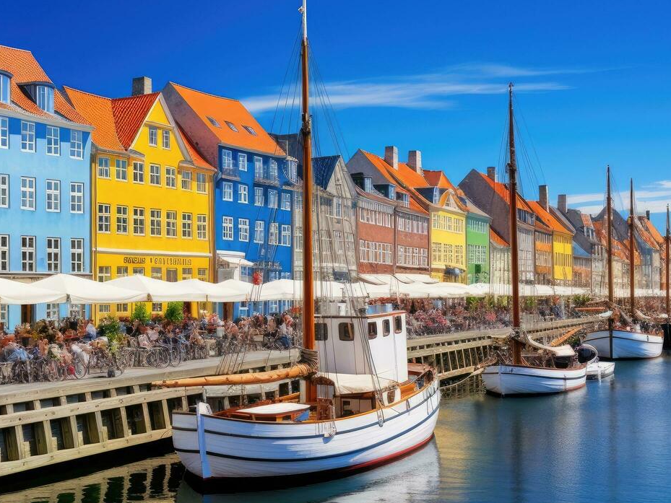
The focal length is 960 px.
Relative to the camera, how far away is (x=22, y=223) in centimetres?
4288

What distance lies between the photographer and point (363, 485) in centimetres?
2278

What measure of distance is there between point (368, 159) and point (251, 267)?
79.6ft

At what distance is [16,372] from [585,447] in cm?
1607

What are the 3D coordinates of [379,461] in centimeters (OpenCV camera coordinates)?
(112, 535, 2448)

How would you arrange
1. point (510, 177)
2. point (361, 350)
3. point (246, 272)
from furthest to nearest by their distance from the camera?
point (246, 272) > point (510, 177) > point (361, 350)

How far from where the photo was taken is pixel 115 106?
52.8m

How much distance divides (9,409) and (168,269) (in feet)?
96.3

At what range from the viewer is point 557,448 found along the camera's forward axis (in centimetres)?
2800

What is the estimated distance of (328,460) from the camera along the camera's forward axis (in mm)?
22282

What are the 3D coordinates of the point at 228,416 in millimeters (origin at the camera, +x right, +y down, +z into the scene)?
(-2387, 3674, 21332)

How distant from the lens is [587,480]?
23.5 meters

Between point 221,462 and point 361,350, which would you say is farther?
point 361,350

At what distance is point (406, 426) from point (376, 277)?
24.1m

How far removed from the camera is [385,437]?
24386 millimetres

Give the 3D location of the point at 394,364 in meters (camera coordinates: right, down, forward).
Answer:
(1.69, 3.24, 27.47)

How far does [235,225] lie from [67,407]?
34.0 metres

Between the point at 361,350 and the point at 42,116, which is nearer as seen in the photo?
the point at 361,350

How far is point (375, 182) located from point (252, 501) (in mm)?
56724

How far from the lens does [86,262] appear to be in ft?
150

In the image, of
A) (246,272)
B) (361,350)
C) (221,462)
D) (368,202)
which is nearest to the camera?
(221,462)

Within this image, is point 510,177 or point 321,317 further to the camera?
point 510,177

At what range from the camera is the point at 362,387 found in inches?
979
